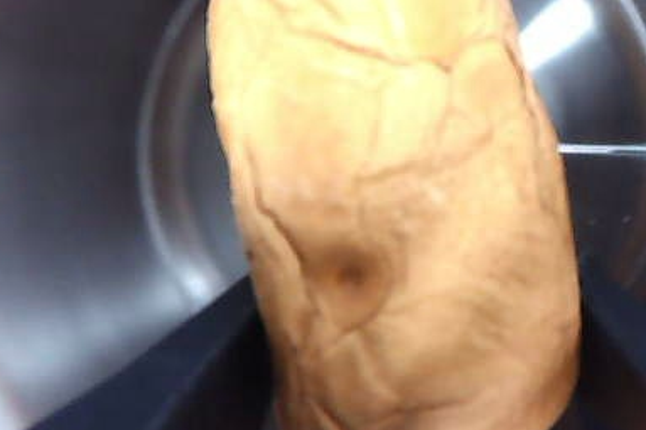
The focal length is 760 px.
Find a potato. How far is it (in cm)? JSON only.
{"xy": [390, 250], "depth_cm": 8.7}
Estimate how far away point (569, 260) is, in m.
0.101
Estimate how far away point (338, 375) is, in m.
0.086
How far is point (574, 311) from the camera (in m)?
0.098
